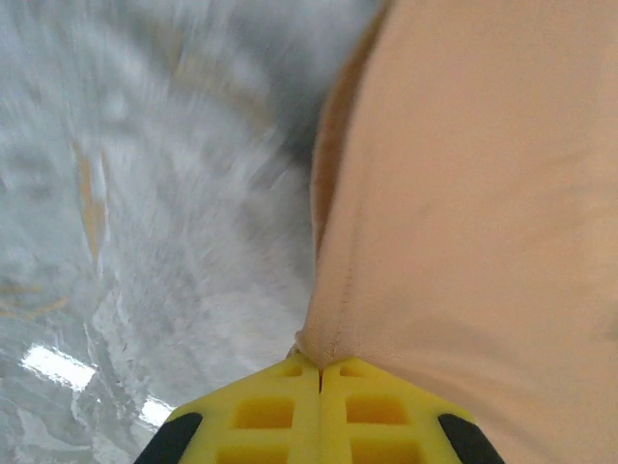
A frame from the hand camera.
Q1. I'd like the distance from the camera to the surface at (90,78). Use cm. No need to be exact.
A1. 17 cm

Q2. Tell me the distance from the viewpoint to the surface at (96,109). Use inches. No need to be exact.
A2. 7 in

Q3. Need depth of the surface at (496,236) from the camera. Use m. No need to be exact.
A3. 0.24 m

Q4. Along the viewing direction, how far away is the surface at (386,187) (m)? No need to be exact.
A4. 0.22 m

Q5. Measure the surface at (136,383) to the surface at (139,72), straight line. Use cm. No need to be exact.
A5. 15 cm

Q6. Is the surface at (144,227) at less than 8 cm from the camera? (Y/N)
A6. N

